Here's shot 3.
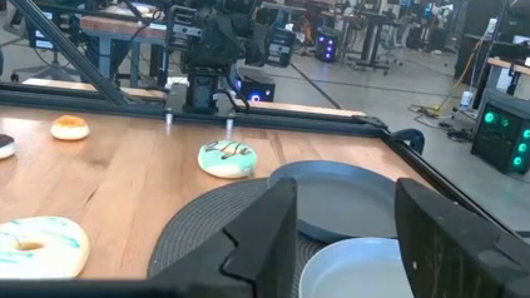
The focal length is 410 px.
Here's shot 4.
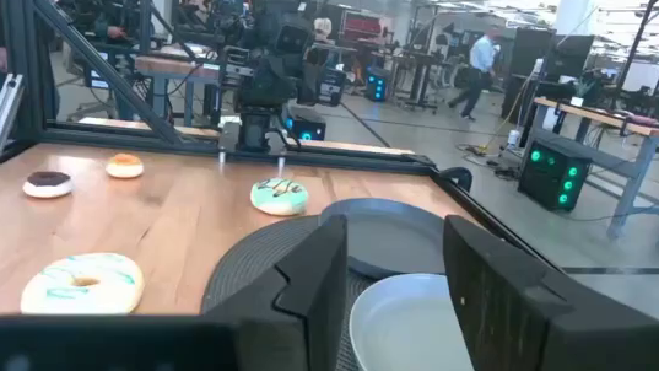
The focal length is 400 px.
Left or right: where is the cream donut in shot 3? left
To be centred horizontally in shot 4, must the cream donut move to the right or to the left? right
